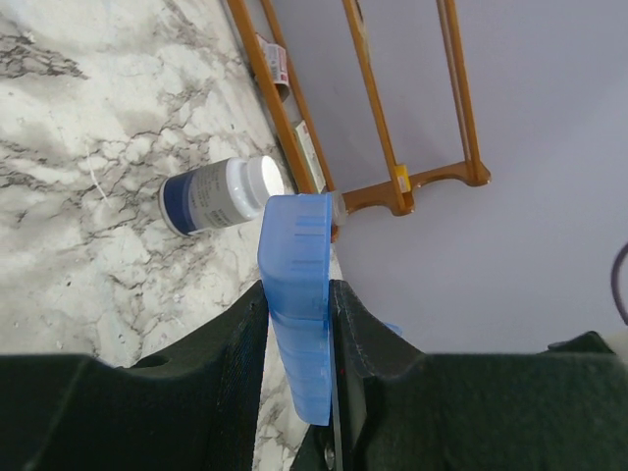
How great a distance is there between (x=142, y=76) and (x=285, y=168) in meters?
0.30

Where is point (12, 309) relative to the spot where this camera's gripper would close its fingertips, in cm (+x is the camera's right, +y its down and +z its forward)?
(-13.4, 1.3, 2.7)

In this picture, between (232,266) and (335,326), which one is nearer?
(335,326)

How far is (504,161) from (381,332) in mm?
738

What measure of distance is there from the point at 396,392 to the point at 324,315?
8.7 centimetres

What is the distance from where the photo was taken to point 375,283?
32.85 inches

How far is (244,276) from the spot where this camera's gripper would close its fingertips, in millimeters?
260

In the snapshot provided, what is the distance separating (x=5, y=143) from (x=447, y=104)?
0.71 m

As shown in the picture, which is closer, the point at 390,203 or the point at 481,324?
the point at 390,203

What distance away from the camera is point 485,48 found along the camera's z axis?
70.0cm

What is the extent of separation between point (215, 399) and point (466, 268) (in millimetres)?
786

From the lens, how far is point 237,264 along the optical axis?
39.1cm

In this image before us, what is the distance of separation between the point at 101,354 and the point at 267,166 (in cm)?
16.2

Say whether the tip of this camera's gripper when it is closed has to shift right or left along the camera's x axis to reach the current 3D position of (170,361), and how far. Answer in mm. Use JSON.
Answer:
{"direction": "left", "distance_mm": 21}

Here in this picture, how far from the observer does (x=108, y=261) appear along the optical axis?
0.772 feet

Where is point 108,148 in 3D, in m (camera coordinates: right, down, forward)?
(-0.140, -0.062, 0.255)

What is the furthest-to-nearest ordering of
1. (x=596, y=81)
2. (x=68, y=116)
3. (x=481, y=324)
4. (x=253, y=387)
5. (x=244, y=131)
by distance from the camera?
(x=481, y=324) > (x=596, y=81) > (x=244, y=131) > (x=68, y=116) > (x=253, y=387)

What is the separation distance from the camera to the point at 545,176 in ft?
2.33

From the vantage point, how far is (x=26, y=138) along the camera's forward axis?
0.20 meters

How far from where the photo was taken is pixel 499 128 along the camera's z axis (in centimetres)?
71.6

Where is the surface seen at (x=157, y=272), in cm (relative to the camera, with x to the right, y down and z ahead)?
(-11.5, 2.3, 27.5)

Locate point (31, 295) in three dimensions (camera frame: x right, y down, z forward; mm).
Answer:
(-140, 27, 186)

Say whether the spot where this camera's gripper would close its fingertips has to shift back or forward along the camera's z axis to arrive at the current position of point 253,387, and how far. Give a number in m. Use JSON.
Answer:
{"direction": "back", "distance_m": 0.048}

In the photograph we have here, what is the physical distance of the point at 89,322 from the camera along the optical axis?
0.700 ft

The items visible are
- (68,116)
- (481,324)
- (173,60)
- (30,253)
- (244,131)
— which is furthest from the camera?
(481,324)

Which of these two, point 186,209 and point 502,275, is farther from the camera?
point 502,275

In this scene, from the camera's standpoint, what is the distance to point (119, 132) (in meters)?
0.27
